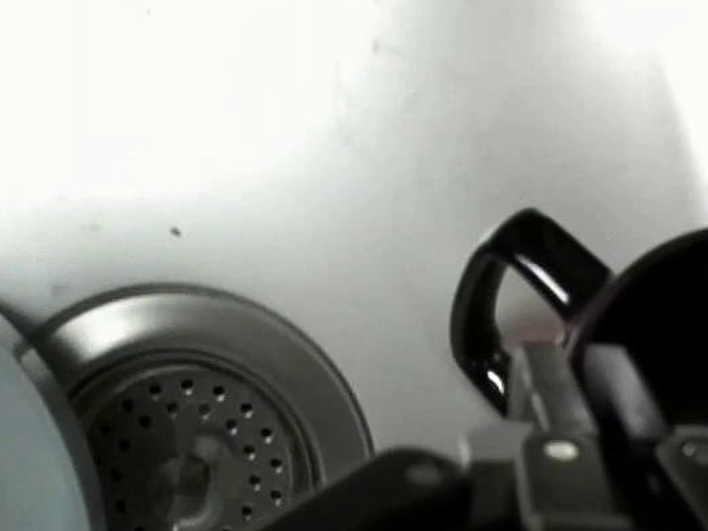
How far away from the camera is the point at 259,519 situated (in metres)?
0.285

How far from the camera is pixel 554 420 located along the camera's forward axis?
13.6cm

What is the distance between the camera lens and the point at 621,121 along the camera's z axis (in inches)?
11.32

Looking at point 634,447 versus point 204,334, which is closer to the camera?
point 634,447

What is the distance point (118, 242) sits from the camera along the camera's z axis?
284 millimetres

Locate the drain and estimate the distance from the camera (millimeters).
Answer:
(189, 465), 284 millimeters

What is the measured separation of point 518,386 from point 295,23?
0.167m

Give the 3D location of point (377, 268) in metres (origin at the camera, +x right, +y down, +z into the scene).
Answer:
(0.007, 0.001, 0.286)

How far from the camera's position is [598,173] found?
28.7 cm

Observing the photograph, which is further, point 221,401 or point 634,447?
point 221,401

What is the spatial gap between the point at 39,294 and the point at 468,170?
128 mm

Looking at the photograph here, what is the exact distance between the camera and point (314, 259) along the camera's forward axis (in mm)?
286

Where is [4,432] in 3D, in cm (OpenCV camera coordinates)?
(-9.8, 4.7, 27.6)

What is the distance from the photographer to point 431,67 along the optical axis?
28.7cm

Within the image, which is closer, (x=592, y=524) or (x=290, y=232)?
(x=592, y=524)

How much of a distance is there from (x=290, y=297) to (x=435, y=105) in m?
0.070

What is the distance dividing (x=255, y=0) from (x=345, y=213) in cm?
6.6

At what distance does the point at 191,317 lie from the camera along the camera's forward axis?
0.285m
